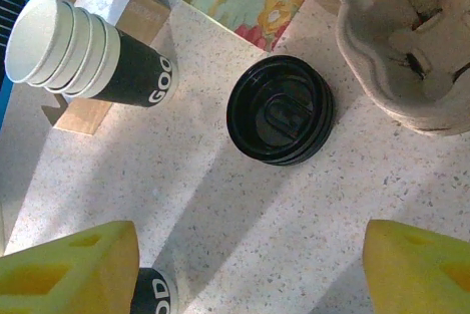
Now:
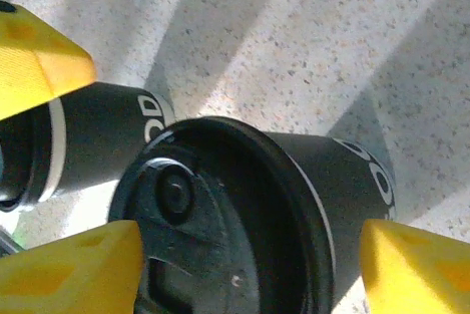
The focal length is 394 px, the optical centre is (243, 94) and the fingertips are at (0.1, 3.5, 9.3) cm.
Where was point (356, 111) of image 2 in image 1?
out of view
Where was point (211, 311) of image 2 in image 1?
out of view
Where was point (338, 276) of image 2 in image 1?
out of view
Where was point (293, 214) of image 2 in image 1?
out of view
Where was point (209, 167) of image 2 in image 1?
out of view
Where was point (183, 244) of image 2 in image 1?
out of view
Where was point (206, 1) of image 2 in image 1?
[210, 208]
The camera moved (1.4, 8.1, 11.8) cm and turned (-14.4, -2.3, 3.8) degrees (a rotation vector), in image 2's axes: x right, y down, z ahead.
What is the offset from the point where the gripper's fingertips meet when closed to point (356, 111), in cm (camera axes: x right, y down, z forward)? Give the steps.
In image 1: out of view, so can't triangulate
Depth ≈ 21.0 cm
Right of the camera = (x − centre x) × depth / focal length = (356 − 243) × 21.0 / 394 = 6.0 cm
Down from the camera = (y − centre y) × depth / focal length = (111 − 94) × 21.0 / 394 = 0.9 cm
Offset = (right, down, depth) − fingertips = (6.0, 0.9, 21.0) − (0.1, 3.5, 9.3) = (5.9, -2.6, 11.7) cm
Between the fingers? no
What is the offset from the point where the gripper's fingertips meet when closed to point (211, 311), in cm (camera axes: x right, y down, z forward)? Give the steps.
In image 1: out of view, so can't triangulate
Depth ≈ 10.8 cm
Right of the camera = (x − centre x) × depth / focal length = (211 − 243) × 10.8 / 394 = -0.9 cm
Down from the camera = (y − centre y) × depth / focal length = (311 − 94) × 10.8 / 394 = 5.9 cm
Offset = (right, down, depth) − fingertips = (-0.9, 5.9, 10.8) − (0.1, 3.5, 9.3) = (-1.0, 2.4, 1.5) cm
Between the fingers? no
